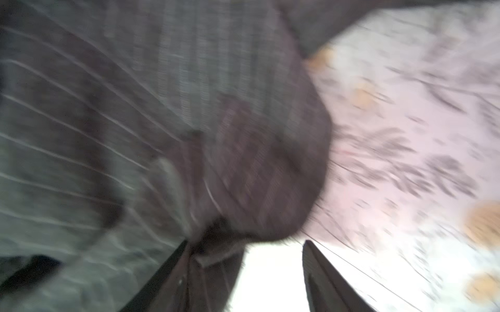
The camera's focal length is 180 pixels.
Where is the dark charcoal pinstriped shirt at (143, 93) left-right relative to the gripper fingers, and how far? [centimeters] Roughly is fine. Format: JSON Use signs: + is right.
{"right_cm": -5}

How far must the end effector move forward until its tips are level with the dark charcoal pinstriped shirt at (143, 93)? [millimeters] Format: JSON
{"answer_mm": 30}

